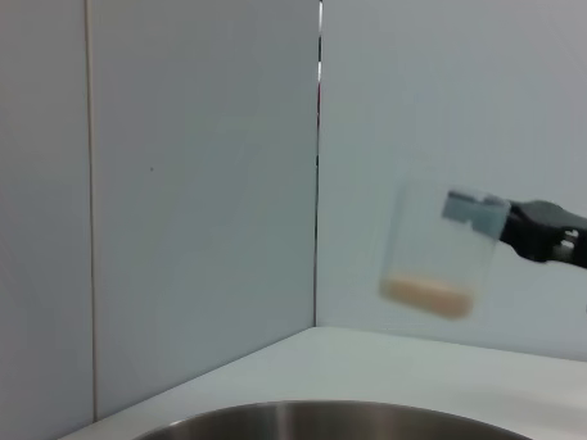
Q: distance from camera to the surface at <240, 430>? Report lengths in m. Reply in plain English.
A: The surface at <240, 430> lies at roughly 0.404 meters from the camera.
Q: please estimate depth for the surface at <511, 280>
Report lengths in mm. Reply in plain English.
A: In this image, the depth of the surface at <511, 280> is roughly 886 millimeters.
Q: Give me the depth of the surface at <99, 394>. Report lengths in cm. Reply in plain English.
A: Along the camera's viewing axis, the surface at <99, 394> is 62.9 centimeters out.
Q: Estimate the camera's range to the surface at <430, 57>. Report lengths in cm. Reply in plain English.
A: The range from the camera to the surface at <430, 57> is 90.2 centimeters.
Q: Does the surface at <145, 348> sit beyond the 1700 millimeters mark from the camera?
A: No.
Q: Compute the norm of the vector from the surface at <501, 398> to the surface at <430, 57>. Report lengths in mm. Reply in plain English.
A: The direct distance between the surface at <501, 398> and the surface at <430, 57> works out to 393 millimeters.
